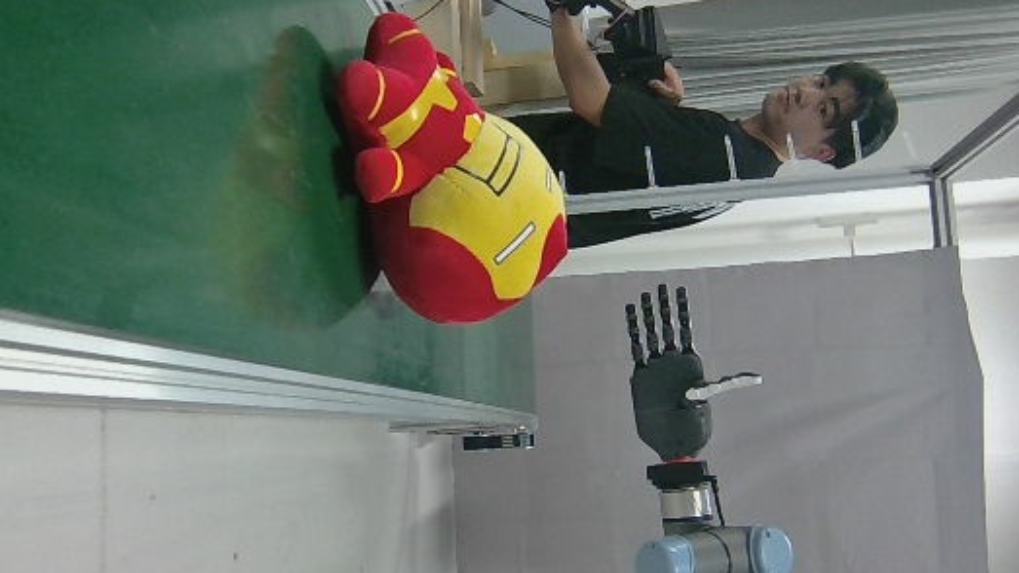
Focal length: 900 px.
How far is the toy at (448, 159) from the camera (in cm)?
54.7
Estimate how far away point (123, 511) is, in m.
0.63
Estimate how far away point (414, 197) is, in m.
0.53
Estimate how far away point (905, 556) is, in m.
1.54
